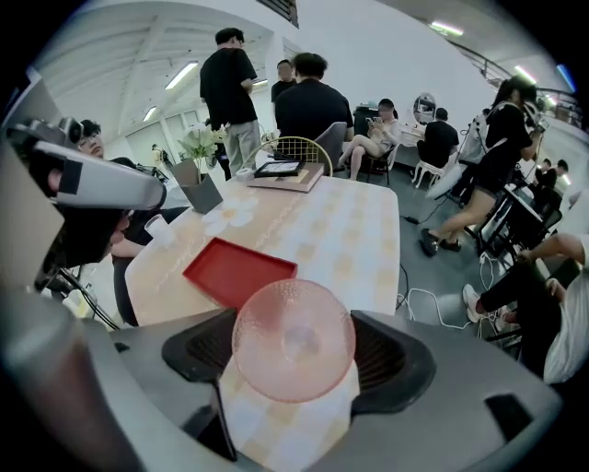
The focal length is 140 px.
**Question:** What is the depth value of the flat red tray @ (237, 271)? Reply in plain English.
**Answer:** The depth is 22.3 centimetres.

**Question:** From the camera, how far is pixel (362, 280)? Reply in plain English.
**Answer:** Around 19.3 centimetres.

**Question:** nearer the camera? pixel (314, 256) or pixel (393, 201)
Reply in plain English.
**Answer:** I'd say pixel (314, 256).

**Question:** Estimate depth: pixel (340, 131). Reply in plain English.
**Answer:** Estimated at 73.2 centimetres.

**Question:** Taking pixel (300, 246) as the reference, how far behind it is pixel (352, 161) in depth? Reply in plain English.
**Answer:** I'd say 124.0 centimetres.

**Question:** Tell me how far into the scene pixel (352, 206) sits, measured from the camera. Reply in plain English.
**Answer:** It's about 31.9 centimetres away.

